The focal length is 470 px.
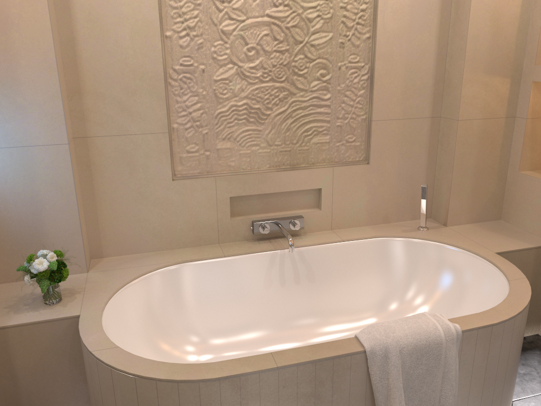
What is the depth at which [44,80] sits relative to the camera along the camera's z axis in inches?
74.2

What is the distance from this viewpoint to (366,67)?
8.00 feet

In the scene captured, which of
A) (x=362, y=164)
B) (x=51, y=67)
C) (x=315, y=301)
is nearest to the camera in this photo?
(x=51, y=67)

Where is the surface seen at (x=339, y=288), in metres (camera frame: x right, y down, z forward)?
(0.37, 0.45, 2.47)

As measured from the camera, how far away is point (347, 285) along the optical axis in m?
2.48

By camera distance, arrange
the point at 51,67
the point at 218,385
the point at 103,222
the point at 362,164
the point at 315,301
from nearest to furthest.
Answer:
the point at 218,385 < the point at 51,67 < the point at 103,222 < the point at 315,301 < the point at 362,164

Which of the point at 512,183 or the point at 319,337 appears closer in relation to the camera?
the point at 319,337

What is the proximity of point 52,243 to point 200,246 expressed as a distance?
704mm

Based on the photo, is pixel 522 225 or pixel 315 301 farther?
pixel 522 225

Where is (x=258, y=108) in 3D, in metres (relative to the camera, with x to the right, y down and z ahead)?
(-0.06, -0.47, 2.34)

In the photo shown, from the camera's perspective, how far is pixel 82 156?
2.15 metres

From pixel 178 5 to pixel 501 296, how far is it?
1.93 meters

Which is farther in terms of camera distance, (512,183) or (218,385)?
(512,183)

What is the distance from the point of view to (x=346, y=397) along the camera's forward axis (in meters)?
1.62

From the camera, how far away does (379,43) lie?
7.84 ft

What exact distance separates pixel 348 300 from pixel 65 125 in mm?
1608

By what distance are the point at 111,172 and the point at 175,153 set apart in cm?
31

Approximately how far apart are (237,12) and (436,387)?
5.85 ft

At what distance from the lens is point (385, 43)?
2399 millimetres

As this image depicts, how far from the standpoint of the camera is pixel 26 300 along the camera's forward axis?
193 cm

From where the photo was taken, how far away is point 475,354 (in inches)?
68.3

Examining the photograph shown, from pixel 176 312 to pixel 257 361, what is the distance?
814mm

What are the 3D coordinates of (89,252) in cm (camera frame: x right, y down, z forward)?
(-88, 24, 229)
